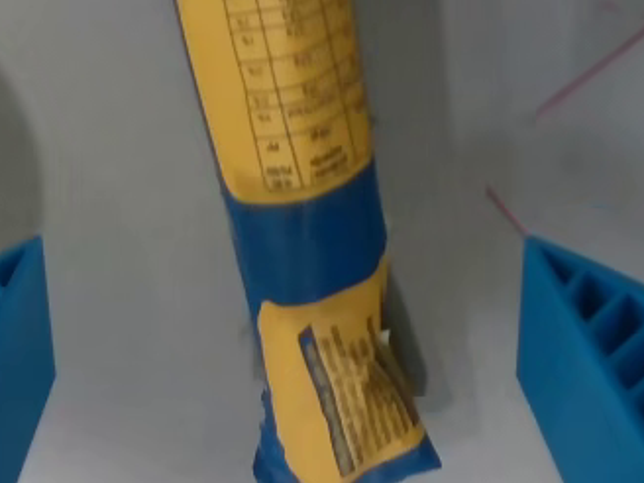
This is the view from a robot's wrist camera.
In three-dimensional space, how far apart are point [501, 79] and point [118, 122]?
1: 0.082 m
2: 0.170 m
1
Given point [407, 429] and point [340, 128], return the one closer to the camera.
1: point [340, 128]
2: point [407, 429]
1
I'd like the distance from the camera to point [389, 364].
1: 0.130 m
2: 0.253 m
2
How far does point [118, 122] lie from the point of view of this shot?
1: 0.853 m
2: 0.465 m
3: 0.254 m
3
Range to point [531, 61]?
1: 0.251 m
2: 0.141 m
1
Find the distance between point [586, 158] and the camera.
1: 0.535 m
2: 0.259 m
2
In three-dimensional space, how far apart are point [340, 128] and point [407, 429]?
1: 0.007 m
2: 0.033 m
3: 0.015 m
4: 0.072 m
4
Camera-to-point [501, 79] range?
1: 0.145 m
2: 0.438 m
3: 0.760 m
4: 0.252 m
4
